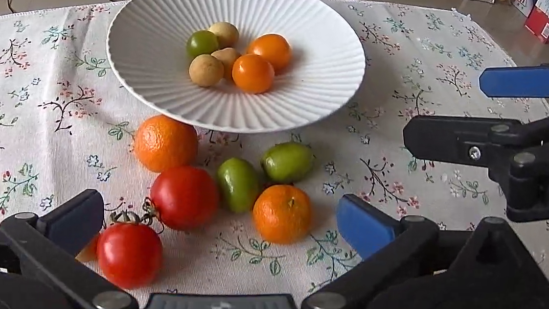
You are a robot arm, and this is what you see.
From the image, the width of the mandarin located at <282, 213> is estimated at 35 millimeters.
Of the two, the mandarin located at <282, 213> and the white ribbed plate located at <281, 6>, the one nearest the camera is the mandarin.
